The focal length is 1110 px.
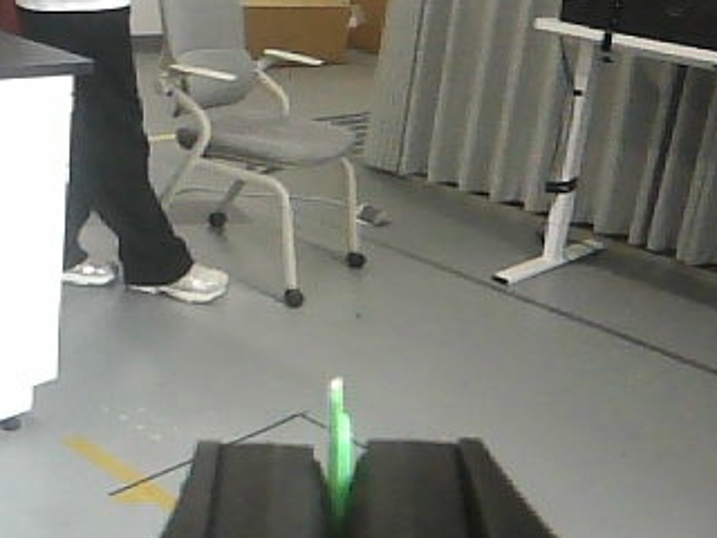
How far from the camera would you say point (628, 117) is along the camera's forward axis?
12.823 feet

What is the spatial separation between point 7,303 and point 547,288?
188.7 centimetres

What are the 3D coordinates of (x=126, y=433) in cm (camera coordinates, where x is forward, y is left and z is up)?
(230.9, 48.4, -34.4)

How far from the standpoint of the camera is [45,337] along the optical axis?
2250 mm

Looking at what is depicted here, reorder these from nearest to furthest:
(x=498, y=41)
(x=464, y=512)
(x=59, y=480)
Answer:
(x=464, y=512)
(x=59, y=480)
(x=498, y=41)

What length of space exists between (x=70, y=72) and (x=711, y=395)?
1.80 meters

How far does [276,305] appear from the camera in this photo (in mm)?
3093

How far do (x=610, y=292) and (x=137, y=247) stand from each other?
5.017 ft

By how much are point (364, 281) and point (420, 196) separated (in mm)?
1093

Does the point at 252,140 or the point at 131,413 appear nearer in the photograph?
the point at 131,413

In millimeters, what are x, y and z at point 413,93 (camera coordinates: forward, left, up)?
(4455, -223, 714)

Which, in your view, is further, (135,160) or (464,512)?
(135,160)

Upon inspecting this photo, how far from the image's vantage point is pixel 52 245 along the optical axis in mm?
2180

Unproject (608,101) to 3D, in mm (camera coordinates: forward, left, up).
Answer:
(3944, -892, 597)

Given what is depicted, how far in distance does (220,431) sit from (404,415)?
0.45 metres

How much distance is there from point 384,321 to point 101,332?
777mm

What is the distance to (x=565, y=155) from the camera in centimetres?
360.8

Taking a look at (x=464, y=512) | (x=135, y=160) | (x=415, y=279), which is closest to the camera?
(x=464, y=512)

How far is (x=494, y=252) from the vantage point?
3.80 meters

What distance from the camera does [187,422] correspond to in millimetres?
2382

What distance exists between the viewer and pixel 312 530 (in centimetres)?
10.6

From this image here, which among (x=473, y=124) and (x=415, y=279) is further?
(x=473, y=124)

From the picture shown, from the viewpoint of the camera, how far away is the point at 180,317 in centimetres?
292.4
